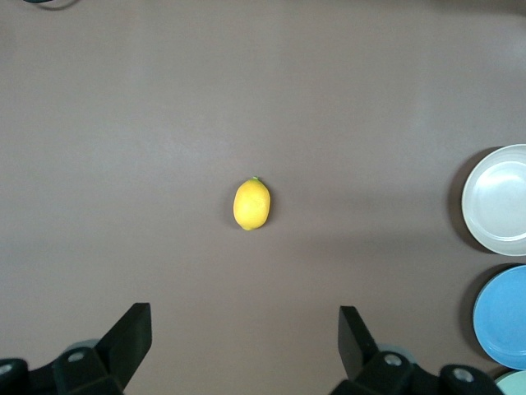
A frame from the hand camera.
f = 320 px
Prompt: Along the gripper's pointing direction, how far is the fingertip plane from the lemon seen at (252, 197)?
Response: 36.9 cm

